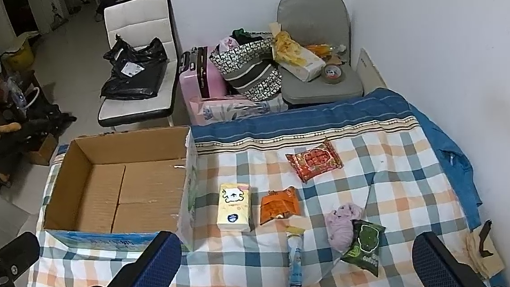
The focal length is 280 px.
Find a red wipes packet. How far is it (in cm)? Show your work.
Pixel: (319, 159)
Edges: (294, 169), (336, 151)
Size in the image = sqrt((336 - 294)^2 + (169 - 151)^2) = 46 px
True size: about 10.9 cm
Depth = focal length * true size / size in the image = 280 * 10.9 / 46 = 66.3 cm
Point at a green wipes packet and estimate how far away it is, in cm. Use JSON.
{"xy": [362, 253], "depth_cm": 48.4}
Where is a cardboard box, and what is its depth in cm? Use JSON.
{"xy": [117, 192], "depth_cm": 56.0}
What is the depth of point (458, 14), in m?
0.57
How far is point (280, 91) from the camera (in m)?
1.31
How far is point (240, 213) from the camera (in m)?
0.53
